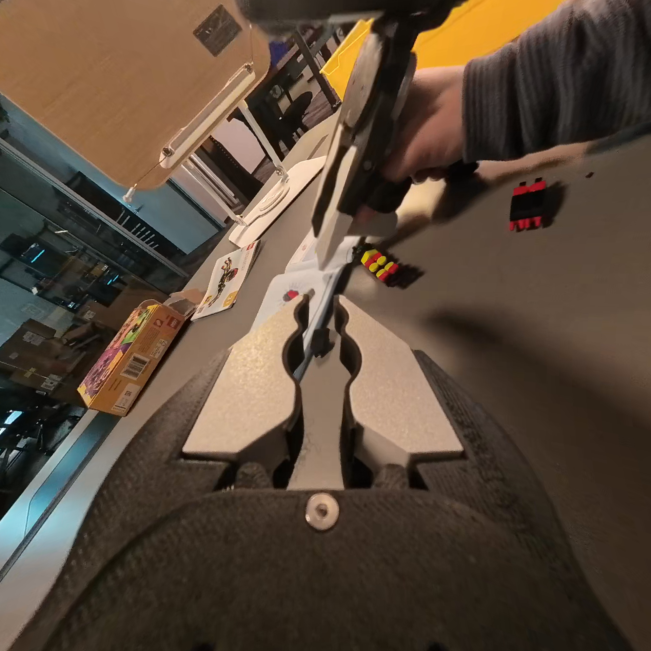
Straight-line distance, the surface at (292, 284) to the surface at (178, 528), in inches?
10.1 inches

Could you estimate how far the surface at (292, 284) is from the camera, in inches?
11.5 inches

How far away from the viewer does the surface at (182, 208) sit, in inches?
153.3 inches

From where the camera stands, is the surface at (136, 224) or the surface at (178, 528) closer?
the surface at (178, 528)

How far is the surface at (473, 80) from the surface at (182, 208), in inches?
179.5 inches

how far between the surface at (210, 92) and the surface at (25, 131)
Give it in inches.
185.5 inches

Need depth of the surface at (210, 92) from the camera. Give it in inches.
16.7 inches

